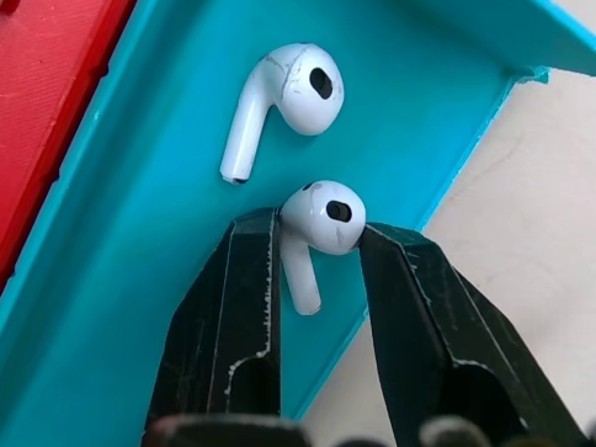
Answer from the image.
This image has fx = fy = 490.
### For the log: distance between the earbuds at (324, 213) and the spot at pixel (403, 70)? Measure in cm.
3.7 cm.

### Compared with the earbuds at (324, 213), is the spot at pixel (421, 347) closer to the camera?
Yes.

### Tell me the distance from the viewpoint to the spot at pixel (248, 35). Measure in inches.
3.6 in.

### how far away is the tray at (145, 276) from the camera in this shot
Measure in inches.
4.1 in.

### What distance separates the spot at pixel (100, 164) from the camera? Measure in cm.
8.5 cm.

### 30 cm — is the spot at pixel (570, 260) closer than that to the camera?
Yes.

